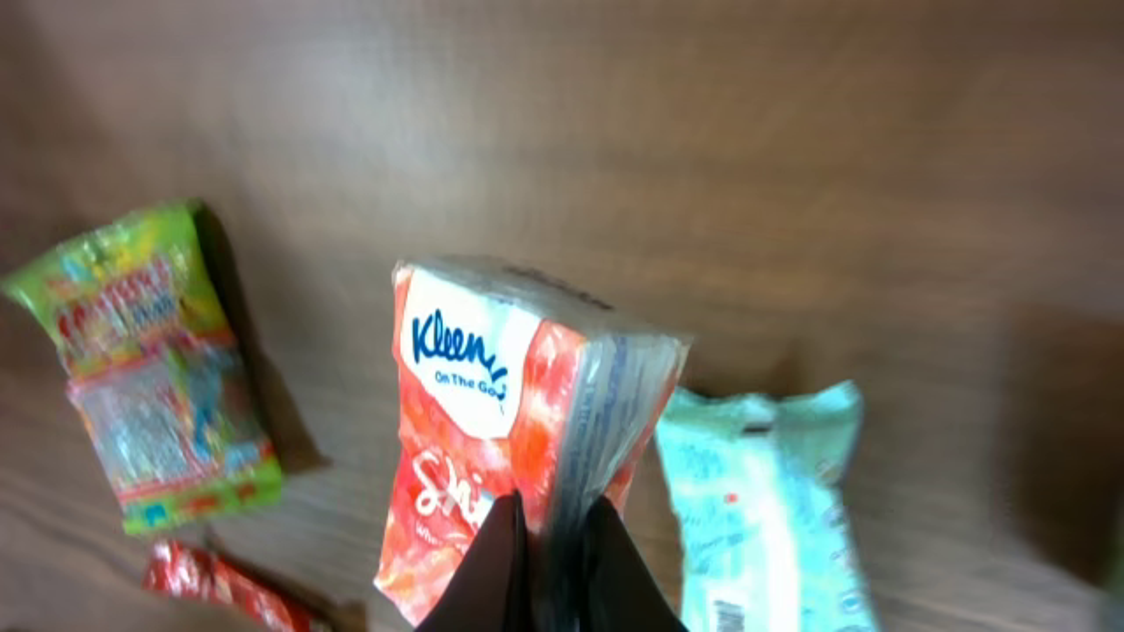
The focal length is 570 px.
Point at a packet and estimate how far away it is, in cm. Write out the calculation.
Location: (115, 290)
Edges: (94, 232), (187, 521)
Apparent size = sqrt((187 - 94)^2 + (521 - 232)^2) = 304 px
Real size ≈ 18.7 cm
Distance from the camera = focal length * real size / apparent size = 570 * 18.7 / 304 = 35.1 cm
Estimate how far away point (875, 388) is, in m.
0.24
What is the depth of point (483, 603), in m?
0.06
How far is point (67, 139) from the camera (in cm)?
35.6
